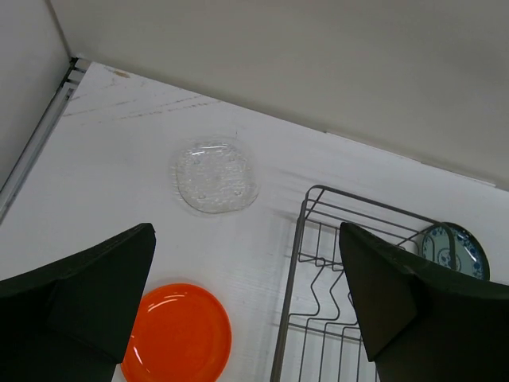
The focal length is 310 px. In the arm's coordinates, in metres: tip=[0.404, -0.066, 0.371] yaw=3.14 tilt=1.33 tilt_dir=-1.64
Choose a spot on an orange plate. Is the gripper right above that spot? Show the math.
Orange plate: pixel (180, 336)
Spot straight below the gripper: (194, 302)
Gap right in the image ≈ -0.015 m
Gap up in the image ≈ -0.046 m
Image right, in the arm's axes = (cos(yaw), sin(yaw)) = (cos(3.14), sin(3.14)) = (-1.000, 0.002)
Image up, in the arm's axes = (-sin(yaw), cos(yaw)) = (-0.002, -1.000)
Move = gap right × image right + gap up × image up = -0.015 × (-1.000, 0.002) + (-0.046) × (-0.002, -1.000) = (0.015, 0.046) m
New position = tip + move = (0.404, -0.066) + (0.015, 0.046) = (0.419, -0.020) m
Distance to move = √(0.015² + 0.046²) = 0.048 m
Lined up (within 0.02 m)? 0.048 ≥ 0.02, so no
